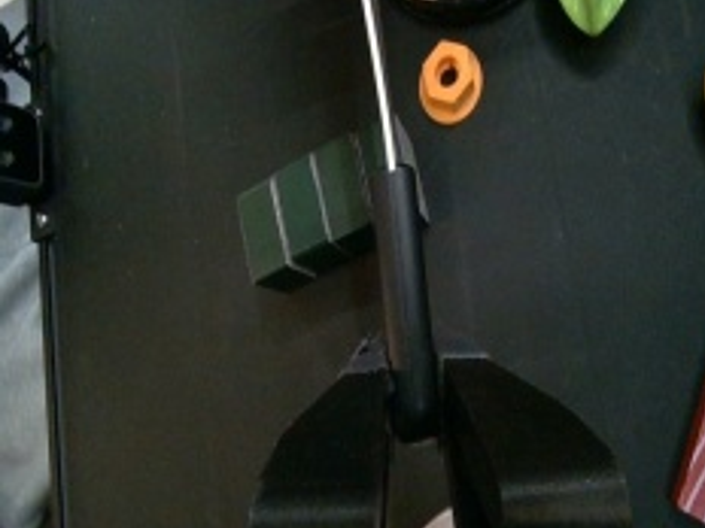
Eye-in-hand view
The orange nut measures 3.1 centimeters across.
